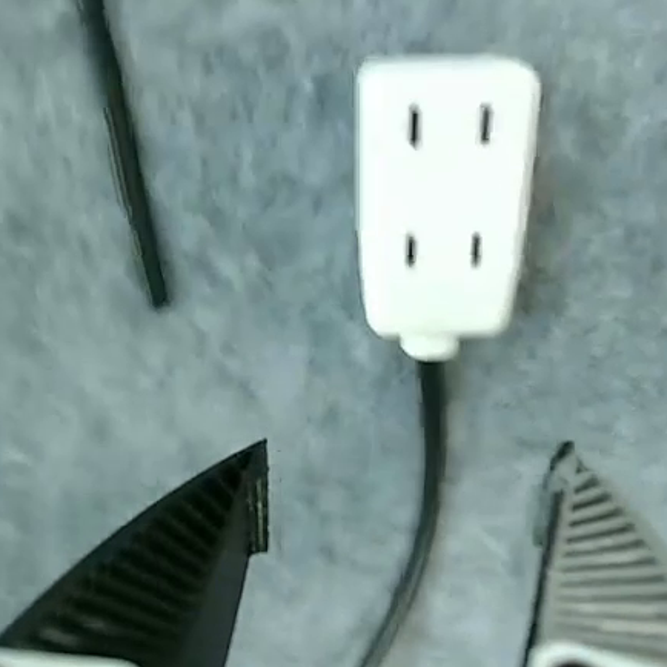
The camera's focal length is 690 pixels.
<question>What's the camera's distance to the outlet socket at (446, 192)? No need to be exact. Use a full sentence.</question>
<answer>Relative to the camera, the outlet socket at (446, 192) sits at a depth of 5 inches.</answer>
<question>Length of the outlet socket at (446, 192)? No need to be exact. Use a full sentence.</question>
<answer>Along its longest axis, the outlet socket at (446, 192) measures 2 inches.</answer>
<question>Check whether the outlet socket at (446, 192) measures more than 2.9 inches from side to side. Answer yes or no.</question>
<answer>no</answer>
